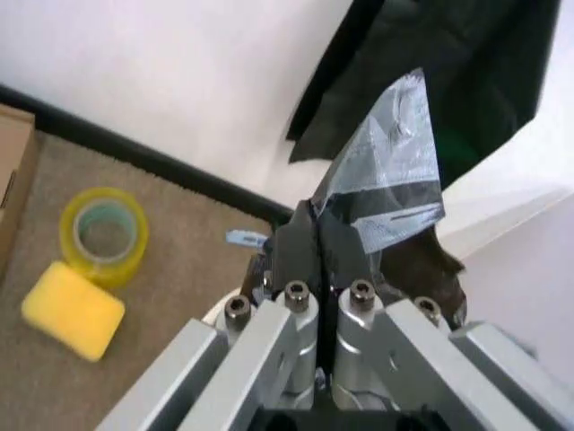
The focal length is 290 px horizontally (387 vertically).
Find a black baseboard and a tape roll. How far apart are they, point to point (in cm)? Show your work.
Black baseboard: at (55, 121), depth ≈ 48.8 cm
Tape roll: at (99, 206), depth ≈ 47.2 cm
Offset across the image ≈ 13.9 cm
Depth offset = 48.8 - 47.2 = 1.6 cm
Total distance = √(offset across the image² + depth offset²) = √(13.9² + 1.6²) = 14.0 cm
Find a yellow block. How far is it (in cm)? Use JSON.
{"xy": [65, 305], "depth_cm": 40.4}
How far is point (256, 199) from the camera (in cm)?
64.4
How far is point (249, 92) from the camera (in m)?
0.471
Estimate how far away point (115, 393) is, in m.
0.422
